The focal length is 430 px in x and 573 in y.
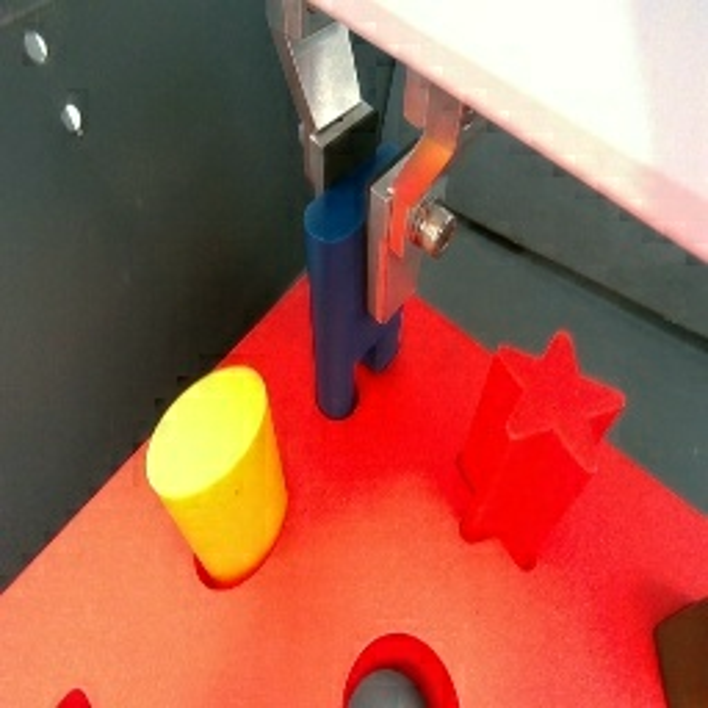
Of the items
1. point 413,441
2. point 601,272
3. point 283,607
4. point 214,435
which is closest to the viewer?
point 214,435

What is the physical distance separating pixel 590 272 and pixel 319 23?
220 millimetres

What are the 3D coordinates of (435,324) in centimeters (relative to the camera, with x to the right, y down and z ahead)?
(4.0, -1.0, 19.5)

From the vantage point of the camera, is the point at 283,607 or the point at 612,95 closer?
the point at 612,95

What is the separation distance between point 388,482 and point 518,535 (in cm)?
4.6

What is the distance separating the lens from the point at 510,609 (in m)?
0.139

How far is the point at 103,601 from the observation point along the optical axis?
0.464ft

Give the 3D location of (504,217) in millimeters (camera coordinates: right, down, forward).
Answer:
(105, -68, 284)

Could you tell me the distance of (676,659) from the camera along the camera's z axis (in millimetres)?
125

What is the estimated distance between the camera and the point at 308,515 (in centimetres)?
15.5

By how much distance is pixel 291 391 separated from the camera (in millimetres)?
180

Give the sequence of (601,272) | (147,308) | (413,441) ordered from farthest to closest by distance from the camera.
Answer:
(601,272) > (147,308) > (413,441)

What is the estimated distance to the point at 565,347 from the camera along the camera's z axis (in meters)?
0.123

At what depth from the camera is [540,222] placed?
10.80 inches

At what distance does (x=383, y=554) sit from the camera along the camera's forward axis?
14.8 cm

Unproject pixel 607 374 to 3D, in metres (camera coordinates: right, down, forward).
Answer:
(0.147, 0.009, 0.241)

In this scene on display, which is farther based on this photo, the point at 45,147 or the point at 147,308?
the point at 147,308

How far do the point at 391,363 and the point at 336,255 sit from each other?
6.9cm

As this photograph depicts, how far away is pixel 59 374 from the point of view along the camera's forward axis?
0.176 meters

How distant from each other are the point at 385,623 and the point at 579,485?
0.222 feet

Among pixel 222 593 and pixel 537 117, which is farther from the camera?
pixel 222 593

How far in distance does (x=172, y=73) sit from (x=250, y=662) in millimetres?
181
